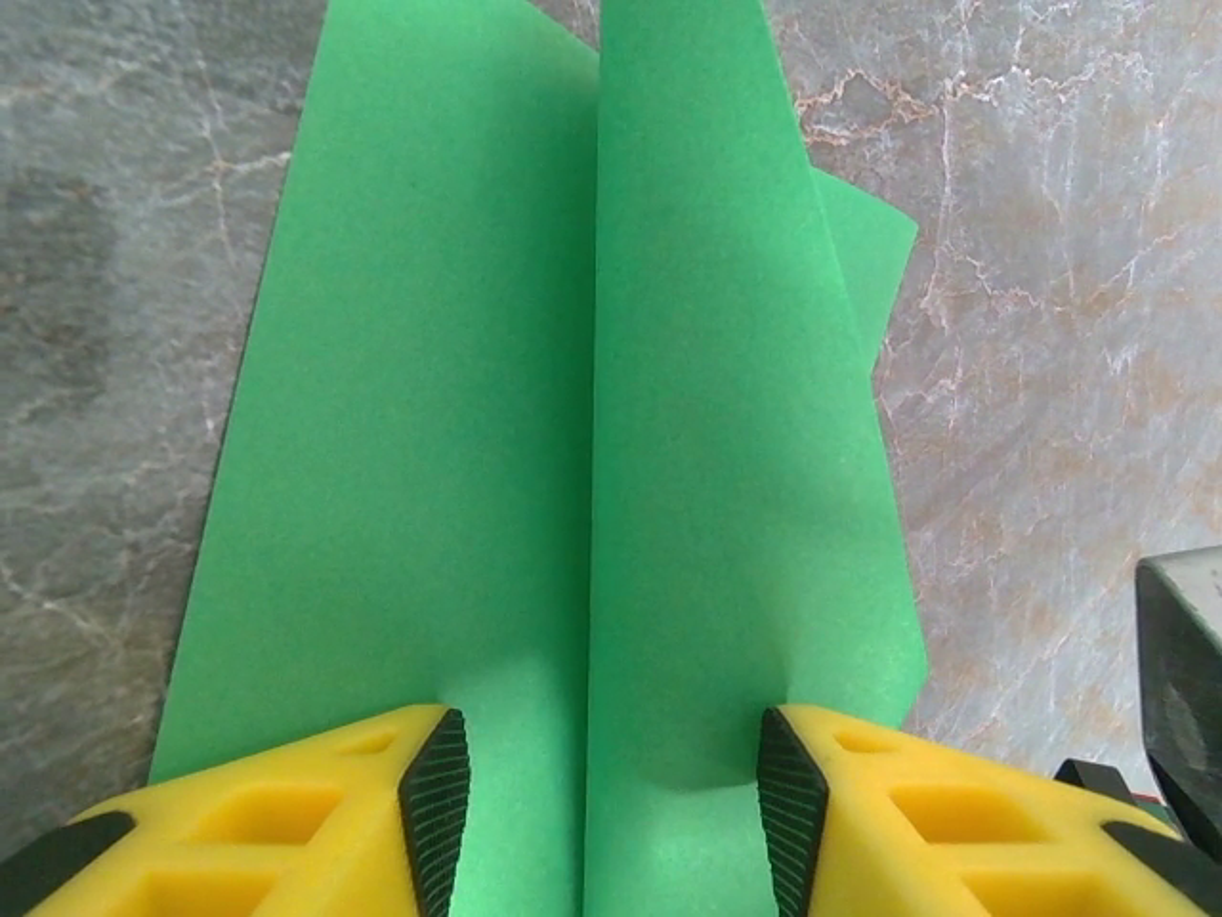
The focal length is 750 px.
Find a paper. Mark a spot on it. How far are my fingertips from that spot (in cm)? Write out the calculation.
Where the fingertips would meet: at (611, 738), depth: about 9.4 cm
Paper: at (396, 554), depth: about 8.5 cm
Forward = object depth - fingertip depth = 8.5 - 9.4 = -0.9 cm
Right of the fingertips: about -2.4 cm
Down from the fingertips: about -2.4 cm
Total distance = sqrt(forward^2 + right^2 + down^2) = sqrt((-0.9)^2 + (-2.4)^2 + (-2.4)^2) = 3.5 cm
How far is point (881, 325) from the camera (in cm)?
14.8
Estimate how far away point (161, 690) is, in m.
0.07
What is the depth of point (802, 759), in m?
0.08
